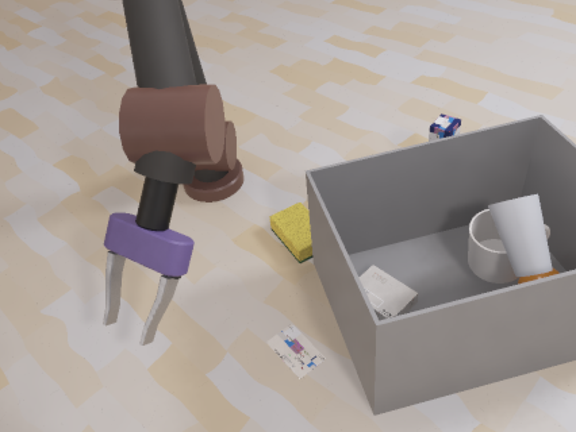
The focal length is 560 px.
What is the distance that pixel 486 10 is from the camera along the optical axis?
1677mm

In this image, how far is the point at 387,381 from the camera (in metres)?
0.758

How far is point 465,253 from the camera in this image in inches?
39.77

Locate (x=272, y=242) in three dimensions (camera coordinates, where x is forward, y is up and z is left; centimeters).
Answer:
(107.2, -5.0, 3.0)

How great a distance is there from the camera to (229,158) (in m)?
1.117

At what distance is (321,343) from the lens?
2.972ft

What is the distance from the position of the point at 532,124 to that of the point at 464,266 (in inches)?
10.32

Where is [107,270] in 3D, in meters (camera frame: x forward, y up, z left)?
(0.761, -0.076, 0.250)

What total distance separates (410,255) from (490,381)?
10.16 inches

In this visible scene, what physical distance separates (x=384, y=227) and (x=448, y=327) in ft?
1.057

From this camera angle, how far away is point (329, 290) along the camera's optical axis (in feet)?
3.054

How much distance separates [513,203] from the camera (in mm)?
801

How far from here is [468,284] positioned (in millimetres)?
962

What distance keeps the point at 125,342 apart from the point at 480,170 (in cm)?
67.1

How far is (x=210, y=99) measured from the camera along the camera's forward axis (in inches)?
26.82

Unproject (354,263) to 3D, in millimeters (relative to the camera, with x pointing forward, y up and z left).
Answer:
(1013, -85, -119)
